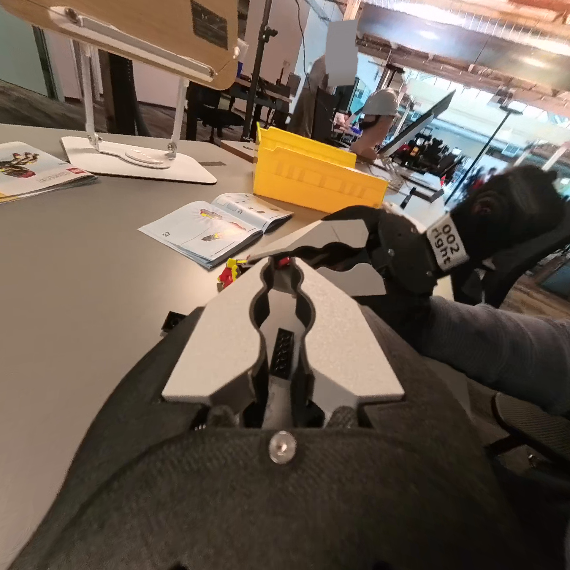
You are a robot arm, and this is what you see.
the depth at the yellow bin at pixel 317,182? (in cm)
Roughly 49.5cm.

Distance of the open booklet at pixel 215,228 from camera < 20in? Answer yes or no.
yes

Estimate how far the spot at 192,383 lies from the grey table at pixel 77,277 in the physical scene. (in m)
About 0.206m, straight-line.

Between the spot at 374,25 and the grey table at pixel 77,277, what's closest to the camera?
The grey table at pixel 77,277 is in front.

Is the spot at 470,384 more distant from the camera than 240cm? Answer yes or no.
no

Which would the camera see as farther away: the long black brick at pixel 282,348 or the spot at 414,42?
The spot at 414,42, I'd say.

